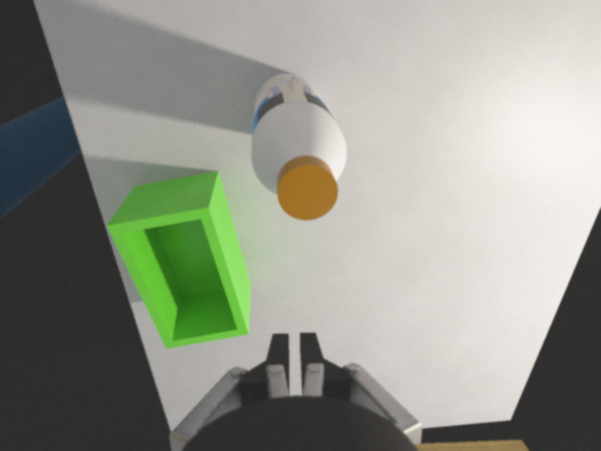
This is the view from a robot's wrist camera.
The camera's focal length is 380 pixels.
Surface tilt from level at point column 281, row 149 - 65 deg
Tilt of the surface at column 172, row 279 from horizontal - 89 deg
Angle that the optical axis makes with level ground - 59 deg
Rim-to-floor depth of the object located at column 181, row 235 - 6.6 centimetres
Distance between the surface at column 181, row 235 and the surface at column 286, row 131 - 21.5 centimetres
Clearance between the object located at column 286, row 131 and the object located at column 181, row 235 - 5.8 centimetres
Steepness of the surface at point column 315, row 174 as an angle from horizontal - 0 deg
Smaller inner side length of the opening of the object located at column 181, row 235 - 6.3 centimetres
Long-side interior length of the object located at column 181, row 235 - 12.2 centimetres
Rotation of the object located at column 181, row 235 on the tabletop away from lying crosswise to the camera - 81 deg
